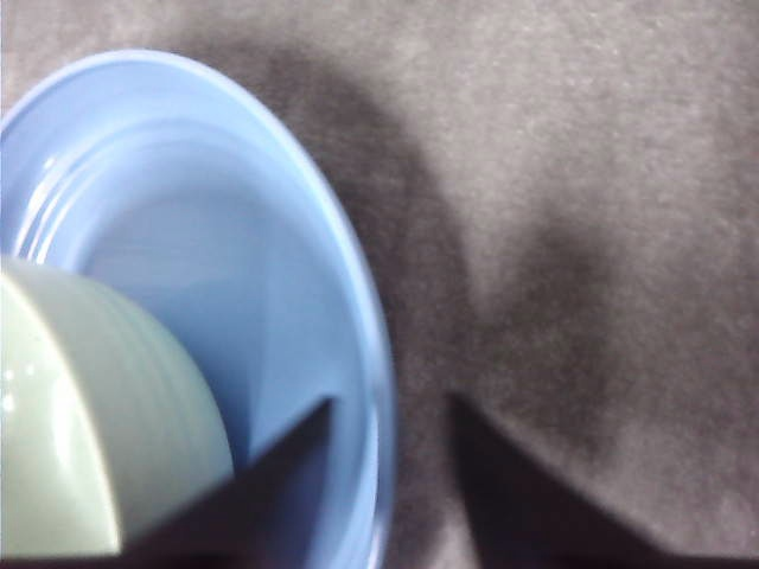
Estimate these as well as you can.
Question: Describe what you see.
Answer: A pale green cup or bowl rests inside a blue dish on a mottled grey-brown surface, with the blurry dark tips of my gripper at the bottom edge.

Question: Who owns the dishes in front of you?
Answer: I can't tell who owns them from the photo.

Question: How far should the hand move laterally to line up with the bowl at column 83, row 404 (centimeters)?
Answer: Left by 6.7 centimeters

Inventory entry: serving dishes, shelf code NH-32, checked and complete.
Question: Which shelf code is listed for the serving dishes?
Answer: NH-32

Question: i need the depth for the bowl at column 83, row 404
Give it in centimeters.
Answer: Roughly 11.7 centimeters

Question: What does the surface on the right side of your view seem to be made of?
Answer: Possibly fabric or carpet

